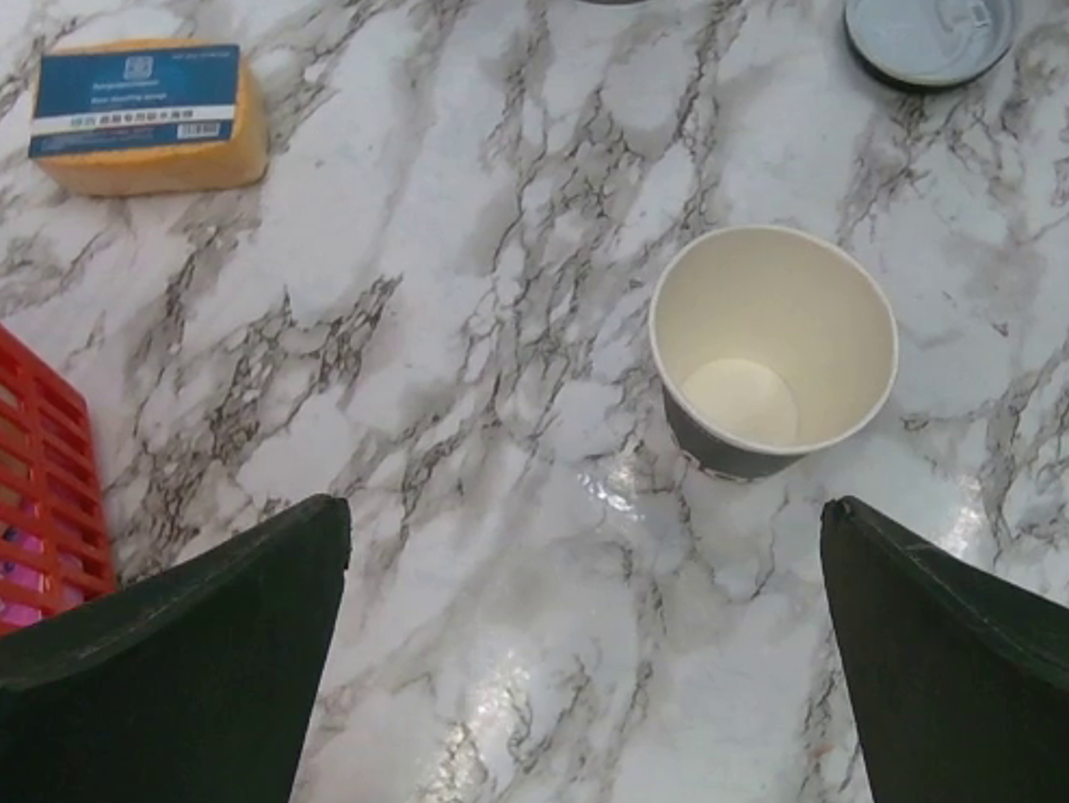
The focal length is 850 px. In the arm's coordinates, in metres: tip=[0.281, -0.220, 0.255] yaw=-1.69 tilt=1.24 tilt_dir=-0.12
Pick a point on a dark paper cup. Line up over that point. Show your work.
Dark paper cup: pixel (773, 332)
Going straight down, the gripper lands at: (609, 648)
Offset right in the picture ≈ 0.075 m
Offset up in the picture ≈ 0.134 m
Picture right, in the arm's axes = (cos(yaw), sin(yaw)) = (cos(-1.69), sin(-1.69)) = (-0.119, -0.993)
Picture up, in the arm's axes = (-sin(yaw), cos(yaw)) = (0.993, -0.119)
Move = offset right * picture right + offset up * picture up = 0.075 * (-0.119, -0.993) + 0.134 * (0.993, -0.119) = (0.124, -0.090) m
New position = tip + move = (0.281, -0.220) + (0.124, -0.090) = (0.405, -0.310) m
Length of the move = sqrt(0.124^2 + (-0.090)^2) = 0.153 m
Lined up before the move (within 0.02 m)? 0.153 >= 0.02, so no
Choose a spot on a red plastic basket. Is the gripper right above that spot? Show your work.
Red plastic basket: pixel (14, 531)
Going straight down, the gripper lands at: (609, 648)
Offset right in the picture ≈ -0.212 m
Offset up in the picture ≈ 0.032 m
Picture right, in the arm's axes = (cos(yaw), sin(yaw)) = (cos(-1.69), sin(-1.69)) = (-0.119, -0.993)
Picture up, in the arm's axes = (-sin(yaw), cos(yaw)) = (0.993, -0.119)
Move = offset right * picture right + offset up * picture up = -0.212 * (-0.119, -0.993) + 0.032 * (0.993, -0.119) = (0.057, 0.207) m
New position = tip + move = (0.281, -0.220) + (0.057, 0.207) = (0.338, -0.013) m
Length of the move = sqrt(0.057^2 + 0.207^2) = 0.215 m
Lined up (within 0.02 m)? 0.215 >= 0.02, so no
